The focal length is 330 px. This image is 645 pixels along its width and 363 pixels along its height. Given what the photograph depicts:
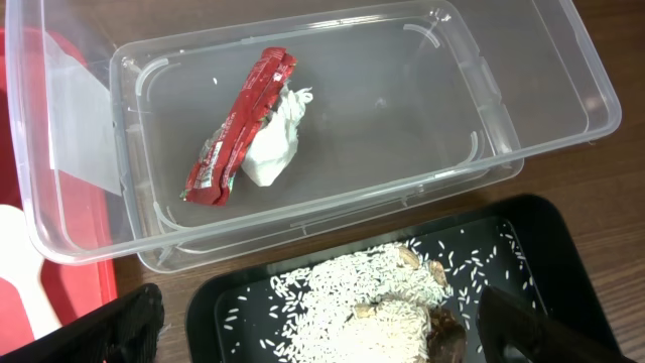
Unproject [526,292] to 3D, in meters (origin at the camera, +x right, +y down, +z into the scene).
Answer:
(0.163, 0.089, 0.255)

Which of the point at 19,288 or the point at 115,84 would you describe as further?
the point at 115,84

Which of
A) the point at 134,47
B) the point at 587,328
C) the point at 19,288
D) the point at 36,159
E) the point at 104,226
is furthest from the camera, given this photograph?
the point at 134,47

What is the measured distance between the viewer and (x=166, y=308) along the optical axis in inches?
8.74

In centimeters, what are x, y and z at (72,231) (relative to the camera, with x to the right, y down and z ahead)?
(-11.2, 2.3, 14.6)

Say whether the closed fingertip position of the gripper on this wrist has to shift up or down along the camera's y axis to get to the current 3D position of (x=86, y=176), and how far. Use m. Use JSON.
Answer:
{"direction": "up", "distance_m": 0.037}

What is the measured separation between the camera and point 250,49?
0.282 metres

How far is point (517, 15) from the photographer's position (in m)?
0.239

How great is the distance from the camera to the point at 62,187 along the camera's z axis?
153 millimetres

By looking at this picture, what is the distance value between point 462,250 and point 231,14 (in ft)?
0.922

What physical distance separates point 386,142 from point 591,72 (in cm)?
13.8

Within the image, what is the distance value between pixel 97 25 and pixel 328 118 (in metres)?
0.208

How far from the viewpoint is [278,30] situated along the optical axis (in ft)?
0.948

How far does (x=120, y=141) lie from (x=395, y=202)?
0.212 meters

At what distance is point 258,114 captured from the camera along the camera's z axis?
0.742ft

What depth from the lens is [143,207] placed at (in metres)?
0.233

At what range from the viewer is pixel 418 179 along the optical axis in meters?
0.161

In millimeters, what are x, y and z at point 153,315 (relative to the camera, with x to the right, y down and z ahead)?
(-46, 37, 90)

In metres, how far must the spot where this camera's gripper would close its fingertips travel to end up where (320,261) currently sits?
0.150

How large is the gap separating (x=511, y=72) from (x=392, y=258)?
17.6 cm

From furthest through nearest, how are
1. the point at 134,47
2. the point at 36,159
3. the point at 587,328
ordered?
the point at 134,47 > the point at 587,328 > the point at 36,159

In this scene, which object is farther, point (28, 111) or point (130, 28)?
point (130, 28)

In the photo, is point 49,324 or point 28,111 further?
point 49,324

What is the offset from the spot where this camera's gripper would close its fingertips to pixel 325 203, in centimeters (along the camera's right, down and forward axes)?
(0.3, -2.4, 6.3)

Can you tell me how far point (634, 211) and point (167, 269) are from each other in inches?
15.48

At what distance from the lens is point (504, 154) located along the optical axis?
175 mm

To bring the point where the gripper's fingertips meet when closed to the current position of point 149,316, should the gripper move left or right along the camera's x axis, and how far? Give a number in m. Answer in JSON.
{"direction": "left", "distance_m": 0.046}
